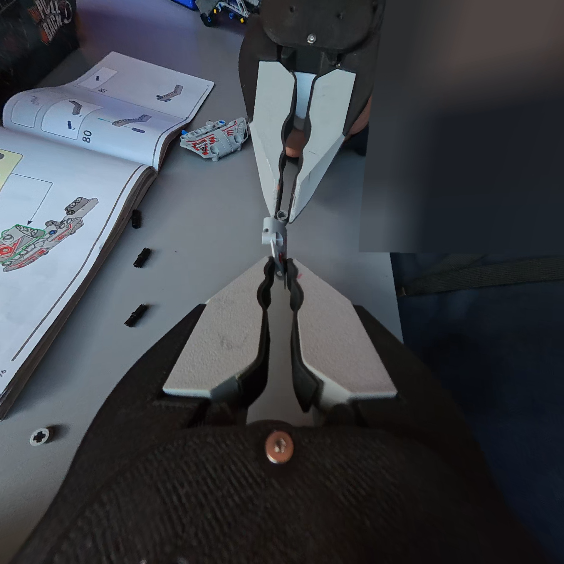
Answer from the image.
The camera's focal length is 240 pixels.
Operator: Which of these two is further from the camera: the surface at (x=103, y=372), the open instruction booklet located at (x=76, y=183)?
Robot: The open instruction booklet located at (x=76, y=183) sits farther back.
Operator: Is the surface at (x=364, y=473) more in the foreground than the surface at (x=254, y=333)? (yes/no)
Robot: yes
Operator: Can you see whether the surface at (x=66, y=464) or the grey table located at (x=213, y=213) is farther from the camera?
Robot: the grey table located at (x=213, y=213)
